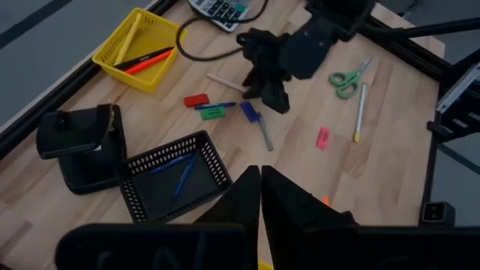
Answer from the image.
Lining my fingers up with the thin pale pink stick takes a sideways move of 7.1 centimeters left.
The axial distance from the jaws to the thin pale pink stick is 43.9 centimeters.
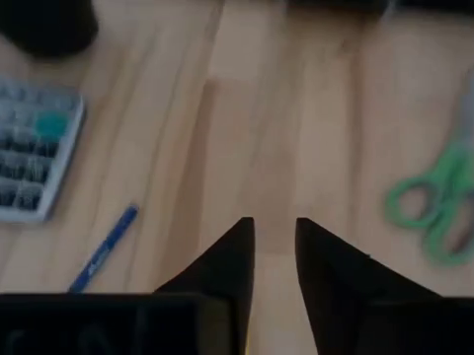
Lining my fingers up with the blue pen takes a sideways move of 13.1 centimeters left.
The axial distance from the jaws to the blue pen is 11.0 centimeters.
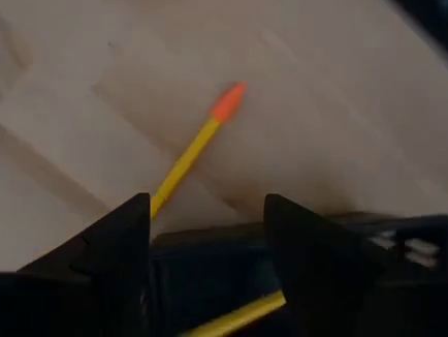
Lining my fingers up with the long yellow pencil at <226, 105> takes a sideways move of 1.4 centimeters right.
The axial distance from the jaws to the long yellow pencil at <226, 105> is 9.0 centimeters.
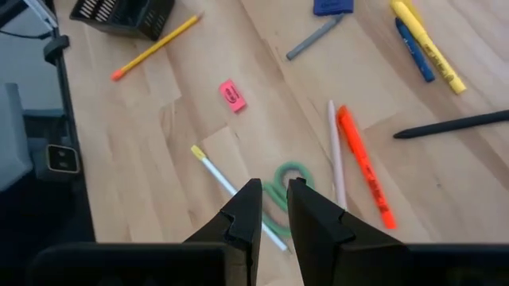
Lining my fingers up with the orange pen at <345, 122> takes a sideways move of 9.3 centimeters right.
The axial distance from the jaws to the orange pen at <345, 122> is 18.3 centimeters.
